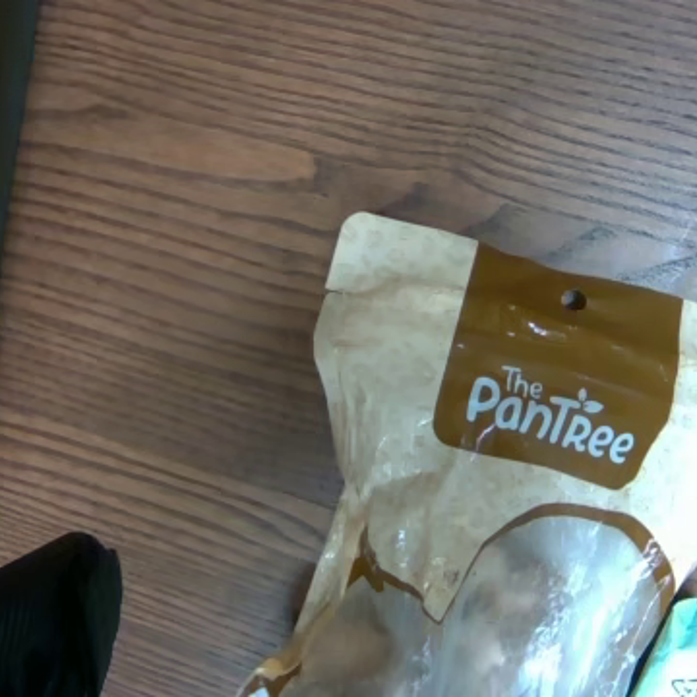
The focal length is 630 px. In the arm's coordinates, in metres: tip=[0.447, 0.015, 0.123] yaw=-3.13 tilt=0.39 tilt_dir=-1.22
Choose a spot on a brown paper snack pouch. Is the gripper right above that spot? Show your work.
Brown paper snack pouch: pixel (564, 403)
Where the gripper would land: (447, 439)
Gap right in the picture: about 0.034 m
Gap up in the picture: about 0.011 m
Picture right, in the arm's axes = (cos(yaw), sin(yaw)) = (cos(-3.13), sin(-3.13)) = (-1.000, -0.012)
Picture up, in the arm's axes = (-sin(yaw), cos(yaw)) = (0.012, -1.000)
Move = gap right * picture right + gap up * picture up = 0.034 * (-1.000, -0.012) + 0.011 * (0.012, -1.000) = (-0.034, -0.011) m
Goal = tip + move = (0.447, 0.015) + (-0.034, -0.011) = (0.413, 0.004) m
Distance to move = sqrt((-0.034)^2 + (-0.011)^2) = 0.036 m
Lined up (within 0.02 m)? 0.036 >= 0.02, so no
